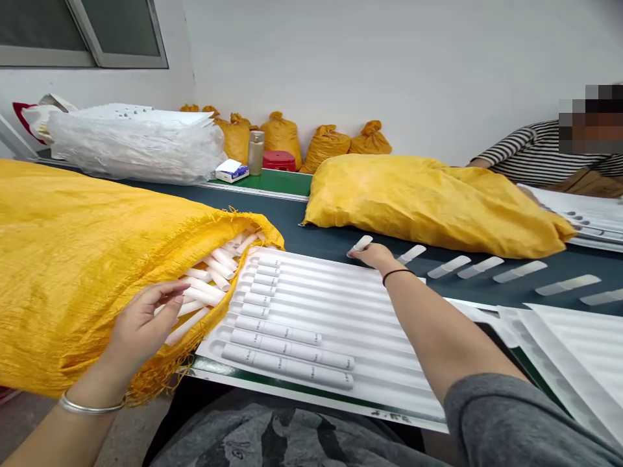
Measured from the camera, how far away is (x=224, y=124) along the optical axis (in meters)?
1.56

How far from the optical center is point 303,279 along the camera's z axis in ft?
1.54

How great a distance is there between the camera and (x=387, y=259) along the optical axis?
0.47 m

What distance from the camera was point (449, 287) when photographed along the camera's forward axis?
61.4 cm

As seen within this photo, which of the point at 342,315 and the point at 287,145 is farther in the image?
the point at 287,145

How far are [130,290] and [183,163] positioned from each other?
0.55 m

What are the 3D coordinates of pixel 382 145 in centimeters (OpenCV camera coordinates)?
(65.6, -116.1, 225.8)

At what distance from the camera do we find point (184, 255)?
1.172ft

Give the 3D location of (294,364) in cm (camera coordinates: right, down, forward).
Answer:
(-2.9, 27.5, 32.3)

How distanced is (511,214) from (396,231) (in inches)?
10.84

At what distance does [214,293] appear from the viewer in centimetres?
36.1

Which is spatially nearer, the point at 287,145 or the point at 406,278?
the point at 406,278

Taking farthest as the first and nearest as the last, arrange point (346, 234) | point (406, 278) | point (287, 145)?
point (287, 145) > point (346, 234) > point (406, 278)

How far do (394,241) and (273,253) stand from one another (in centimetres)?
43.2

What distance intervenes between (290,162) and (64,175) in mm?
1492

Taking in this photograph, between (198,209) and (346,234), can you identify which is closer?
(198,209)

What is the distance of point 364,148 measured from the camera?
2301 mm

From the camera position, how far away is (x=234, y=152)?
5.454 feet

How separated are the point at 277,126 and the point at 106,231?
199.1 centimetres

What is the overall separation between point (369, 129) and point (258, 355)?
2483 millimetres

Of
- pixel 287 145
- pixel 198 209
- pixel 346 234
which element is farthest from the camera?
pixel 287 145

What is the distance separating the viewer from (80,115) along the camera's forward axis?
1.534ft

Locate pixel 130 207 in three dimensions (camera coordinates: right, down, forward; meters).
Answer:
(-0.452, -0.089, 0.422)
